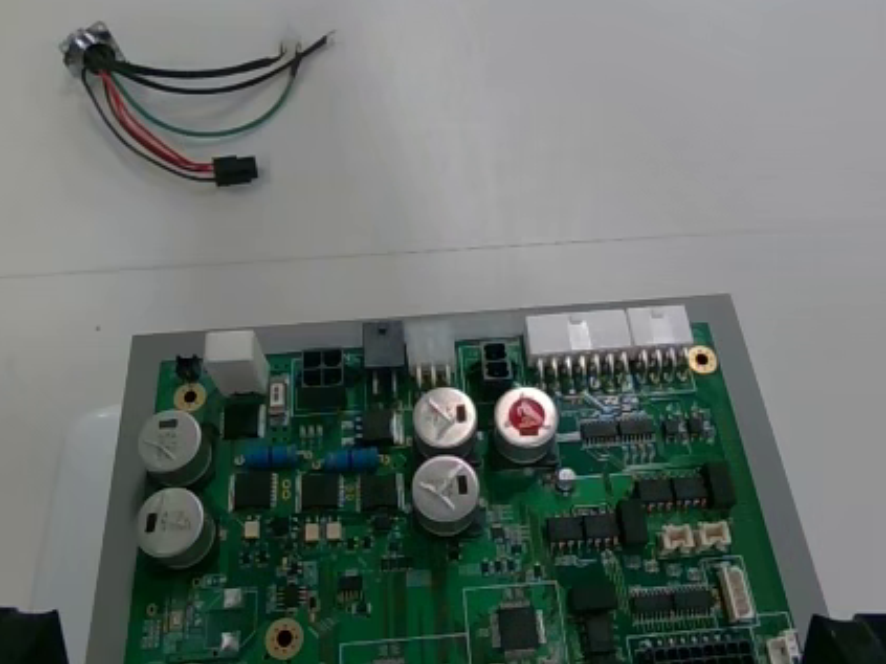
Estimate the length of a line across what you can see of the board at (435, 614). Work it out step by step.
Physical span ≈ 17.2 cm
Edge pixels: (130, 614), (788, 614)
Span in pixels = 788 - 130 = 658 px
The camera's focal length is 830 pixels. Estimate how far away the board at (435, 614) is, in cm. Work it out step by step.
Depth = focal length × physical span / span in pixels = 830 × 17.2 / 658 = 21.7 cm
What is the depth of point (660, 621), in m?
0.212
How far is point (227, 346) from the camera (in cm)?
23.6
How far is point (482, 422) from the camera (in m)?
0.243
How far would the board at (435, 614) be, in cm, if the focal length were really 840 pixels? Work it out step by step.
Depth = focal length × physical span / span in pixels = 840 × 17.2 / 658 = 22.0 cm
